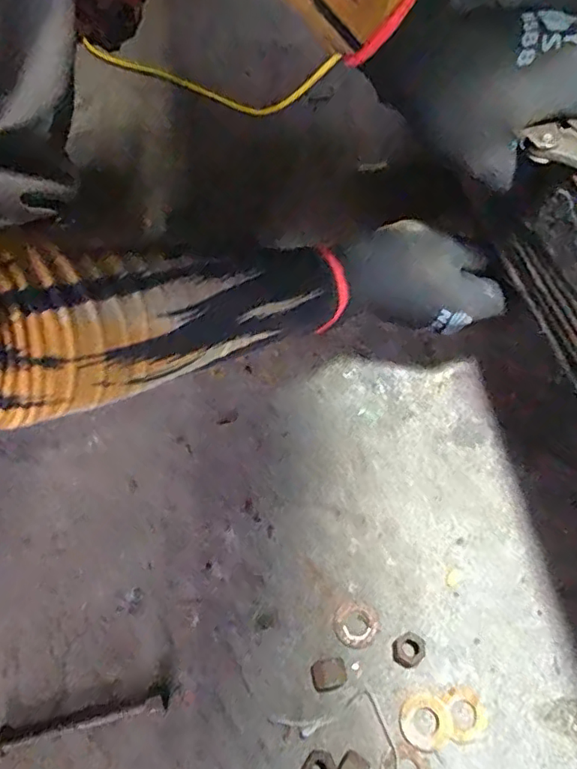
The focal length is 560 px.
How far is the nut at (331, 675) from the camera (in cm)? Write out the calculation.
Edges: (310, 675), (347, 675)
True span ~ 2.6 cm
Apparent span = 347 - 310 = 37 px
Depth = focal length * true span / apparent span = 560 * 2.6 / 37 = 39.4 cm
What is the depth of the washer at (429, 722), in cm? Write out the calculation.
Edges: (426, 692), (426, 752)
True span ~ 4.1 cm
Apparent span = 752 - 692 = 60 px
Depth = focal length * true span / apparent span = 560 * 4.1 / 60 = 38.3 cm
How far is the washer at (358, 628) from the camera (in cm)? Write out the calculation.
Edges: (355, 602), (356, 649)
True span ~ 3.4 cm
Apparent span = sqrt((356 - 355)**2 + (649 - 602)**2) = 47 px
Depth = focal length * true span / apparent span = 560 * 3.4 / 47 = 40.5 cm
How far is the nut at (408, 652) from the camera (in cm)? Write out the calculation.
Edges: (408, 631), (408, 669)
True span ~ 2.6 cm
Apparent span = 669 - 631 = 38 px
Depth = focal length * true span / apparent span = 560 * 2.6 / 38 = 38.3 cm
